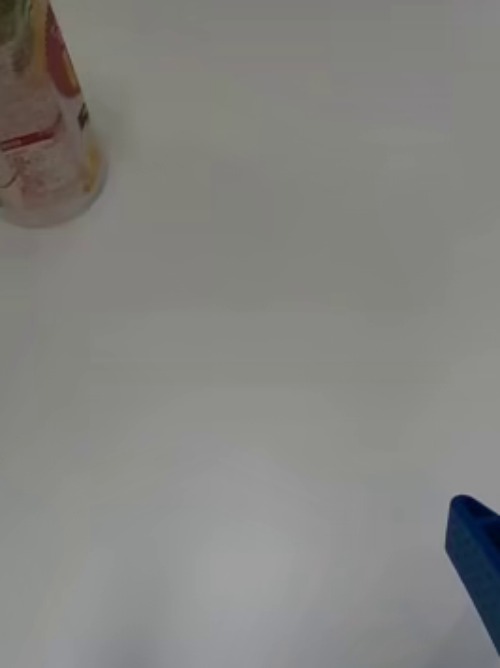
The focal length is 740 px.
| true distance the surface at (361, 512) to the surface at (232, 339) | 100 millimetres |
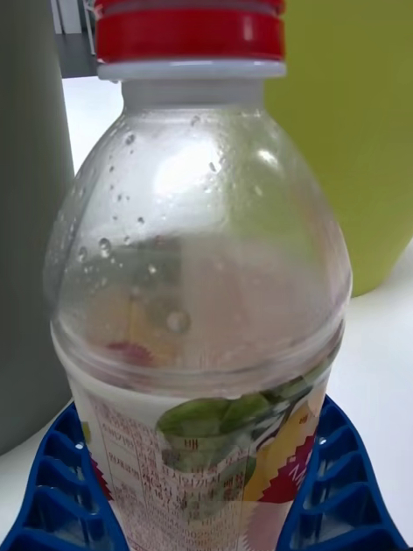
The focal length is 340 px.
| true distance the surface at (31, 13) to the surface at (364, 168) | 175 millimetres |
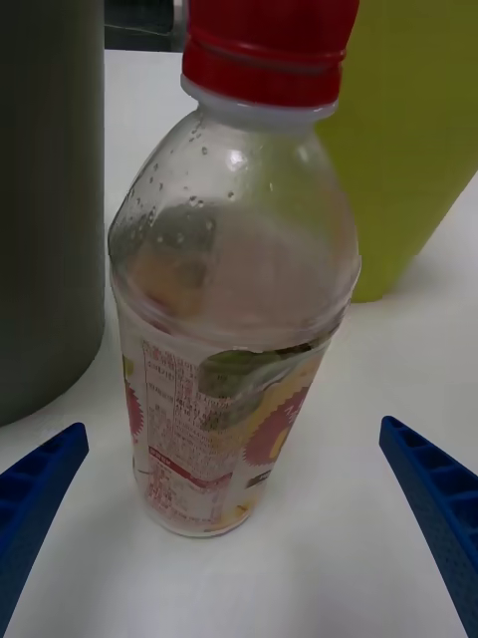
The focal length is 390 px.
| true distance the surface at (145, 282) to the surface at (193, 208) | 22 millimetres |
